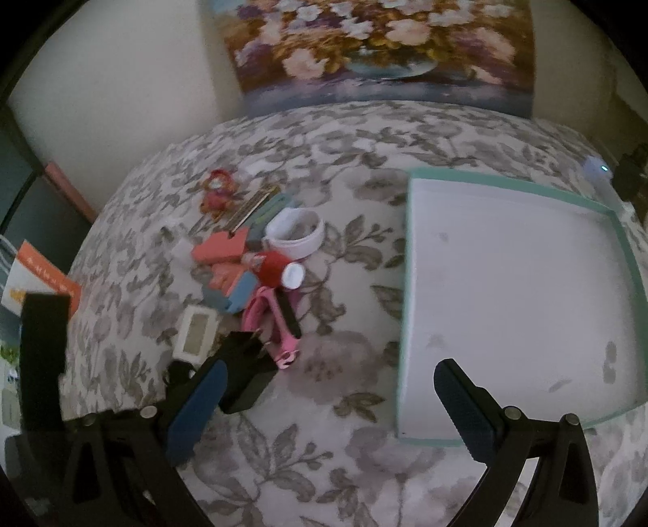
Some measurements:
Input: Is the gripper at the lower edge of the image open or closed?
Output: The gripper is open.
Input: Please tell me the depth of the spot at pixel column 304, row 348 as seen from the camera. A rough figure will do. Say it as you would aloud.
Output: One hundred ninety-one millimetres
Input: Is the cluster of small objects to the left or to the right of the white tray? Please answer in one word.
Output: Left
Input: What's the depth of the spot at pixel column 140, row 386 in this frame? A rough figure will do. Say it as you would aloud.
Output: Two hundred four millimetres
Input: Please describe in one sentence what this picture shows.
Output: The picture shows black gripper jaws above a table with a grey floral covering, on which a pile of small colourful items lies near an empty white tray with a green rim, with a painting of flowers behind.
